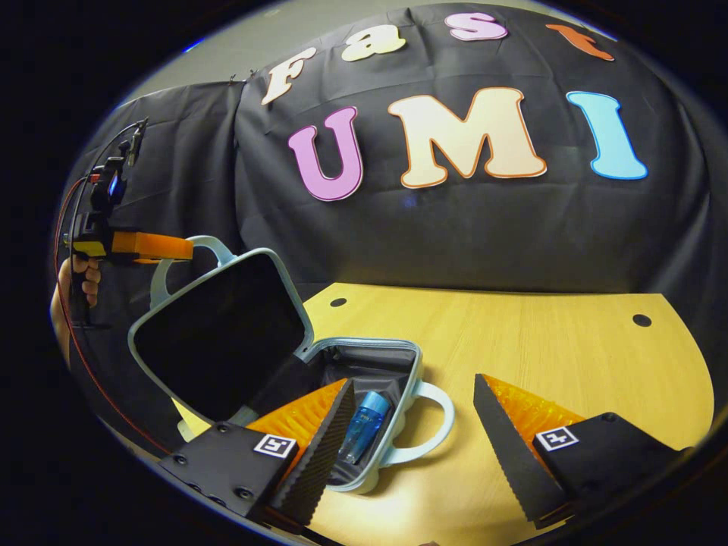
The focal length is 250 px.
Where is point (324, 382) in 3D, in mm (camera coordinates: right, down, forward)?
(-87, 242, 434)

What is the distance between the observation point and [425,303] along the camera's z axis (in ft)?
2.137

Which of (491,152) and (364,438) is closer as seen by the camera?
(364,438)

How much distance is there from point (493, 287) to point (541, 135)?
1.641ft

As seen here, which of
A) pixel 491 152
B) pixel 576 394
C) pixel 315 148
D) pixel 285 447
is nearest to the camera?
pixel 285 447

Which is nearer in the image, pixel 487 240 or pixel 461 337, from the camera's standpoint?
pixel 461 337

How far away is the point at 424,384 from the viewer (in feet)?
1.089

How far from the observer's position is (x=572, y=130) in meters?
0.324

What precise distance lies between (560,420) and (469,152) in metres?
0.621

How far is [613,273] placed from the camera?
0.391 metres

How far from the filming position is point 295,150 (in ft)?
2.419

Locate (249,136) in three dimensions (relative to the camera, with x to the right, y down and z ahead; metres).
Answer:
(-0.547, -0.677, 0.830)

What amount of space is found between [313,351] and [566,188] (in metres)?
0.715

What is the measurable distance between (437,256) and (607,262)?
49.8 centimetres

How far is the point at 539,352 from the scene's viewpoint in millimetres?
356

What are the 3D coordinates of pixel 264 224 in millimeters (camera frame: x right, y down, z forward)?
(-439, -236, 972)

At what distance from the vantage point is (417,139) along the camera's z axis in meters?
0.539

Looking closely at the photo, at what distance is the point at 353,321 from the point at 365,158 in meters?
0.525

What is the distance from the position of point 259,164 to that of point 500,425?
43.23 inches

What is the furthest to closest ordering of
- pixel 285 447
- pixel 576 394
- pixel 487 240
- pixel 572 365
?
pixel 487 240 → pixel 572 365 → pixel 576 394 → pixel 285 447

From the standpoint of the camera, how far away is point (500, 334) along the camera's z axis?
17.55 inches

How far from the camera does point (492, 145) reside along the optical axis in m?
0.453
